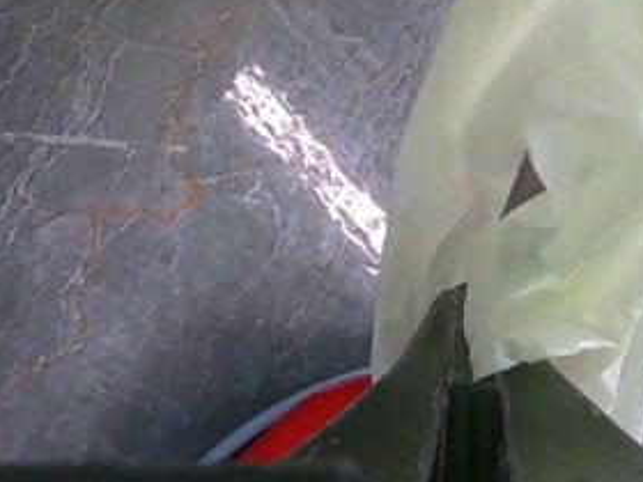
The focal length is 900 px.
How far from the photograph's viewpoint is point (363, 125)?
0.936 feet

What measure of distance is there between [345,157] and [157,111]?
59 millimetres

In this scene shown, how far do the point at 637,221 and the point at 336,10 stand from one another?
18.2 centimetres

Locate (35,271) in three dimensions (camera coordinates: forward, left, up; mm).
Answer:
(255, 74, -8)

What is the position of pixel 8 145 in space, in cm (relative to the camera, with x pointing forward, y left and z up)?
(24.6, 7.9, 2.5)

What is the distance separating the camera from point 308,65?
275mm

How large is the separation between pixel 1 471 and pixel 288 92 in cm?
24.1

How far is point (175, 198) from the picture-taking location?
26.6cm

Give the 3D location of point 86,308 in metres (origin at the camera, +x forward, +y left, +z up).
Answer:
(0.262, 0.063, -0.018)

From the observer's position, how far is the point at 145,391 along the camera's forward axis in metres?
0.273

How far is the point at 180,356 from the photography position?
0.275 metres

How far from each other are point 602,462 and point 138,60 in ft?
0.664

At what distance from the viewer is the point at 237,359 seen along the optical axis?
28.2cm

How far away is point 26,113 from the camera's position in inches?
9.70

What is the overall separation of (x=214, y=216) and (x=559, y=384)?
18.1cm

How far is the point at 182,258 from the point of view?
270 mm

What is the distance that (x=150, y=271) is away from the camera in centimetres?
26.7
